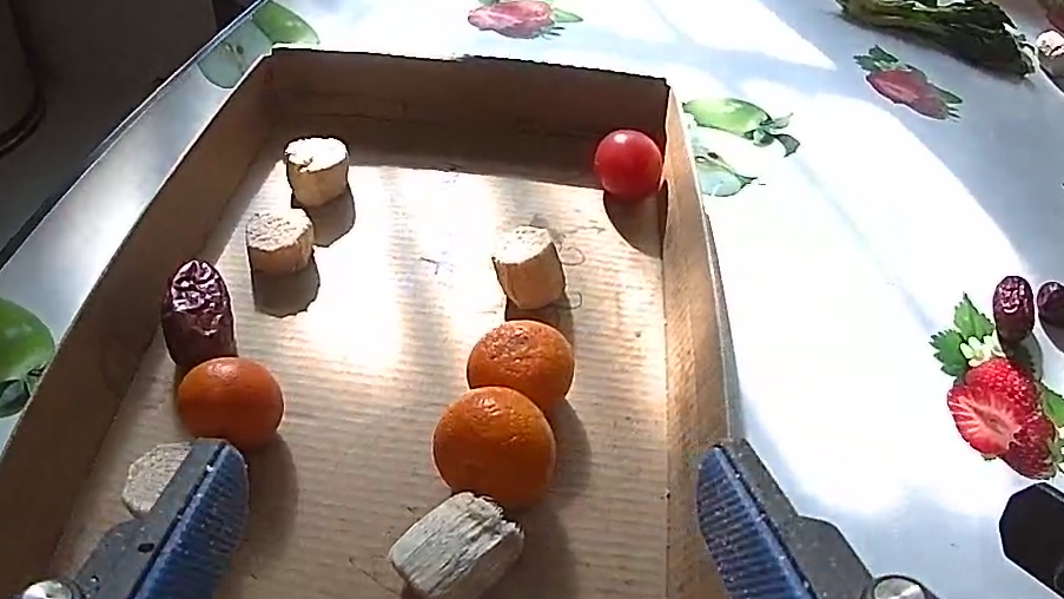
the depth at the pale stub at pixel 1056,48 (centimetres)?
43.1 cm or so.

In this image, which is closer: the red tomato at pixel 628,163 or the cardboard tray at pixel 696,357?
The closer one is the cardboard tray.

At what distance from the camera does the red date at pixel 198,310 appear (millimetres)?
Estimated at 239 mm.

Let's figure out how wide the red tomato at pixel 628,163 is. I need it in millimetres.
Probably around 31 mm.

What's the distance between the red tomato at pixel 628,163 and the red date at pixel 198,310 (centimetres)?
Straight line: 18.5 cm.

